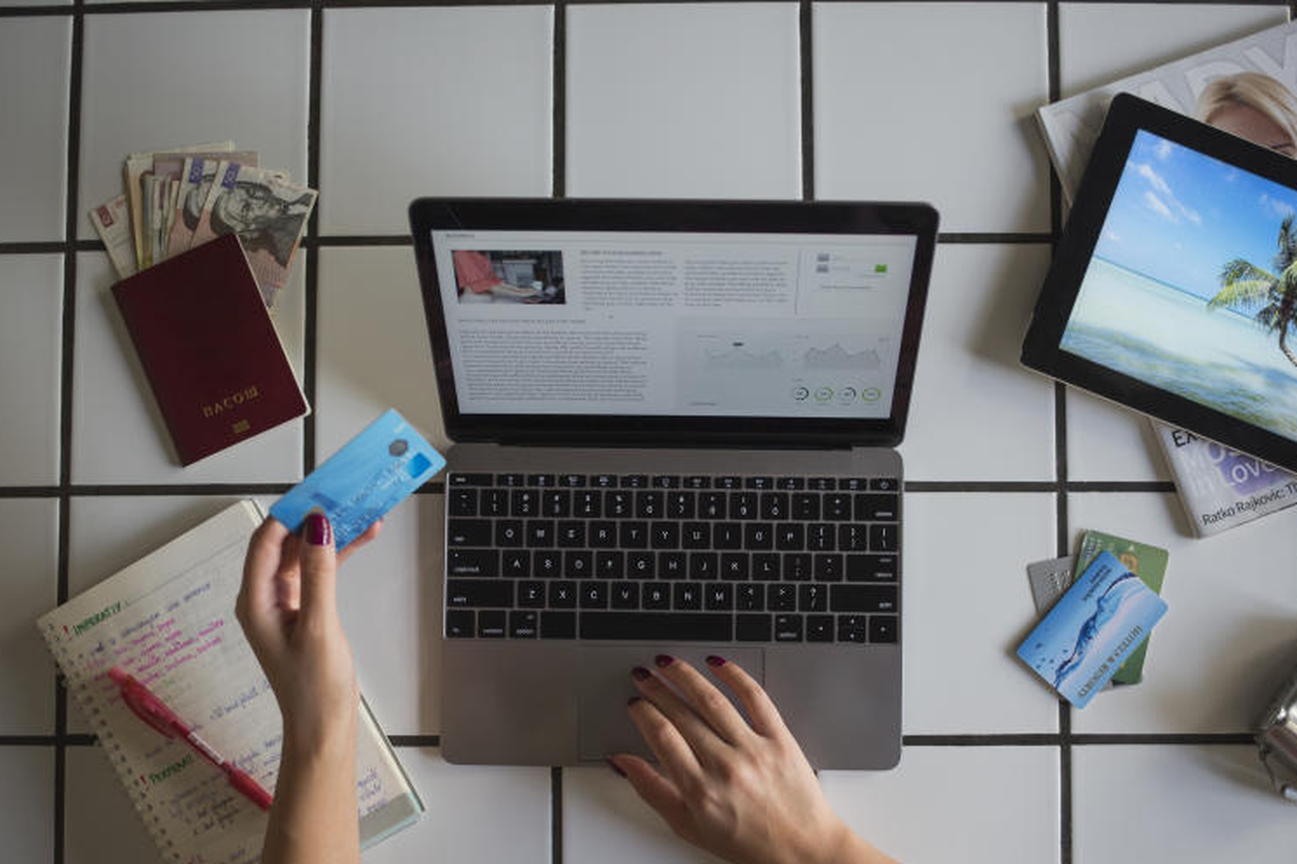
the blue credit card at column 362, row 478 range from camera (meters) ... 0.613
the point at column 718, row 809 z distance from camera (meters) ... 0.607
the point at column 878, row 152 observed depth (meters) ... 0.685
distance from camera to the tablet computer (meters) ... 0.658
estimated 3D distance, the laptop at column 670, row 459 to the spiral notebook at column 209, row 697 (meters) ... 0.309
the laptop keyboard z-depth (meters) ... 0.651
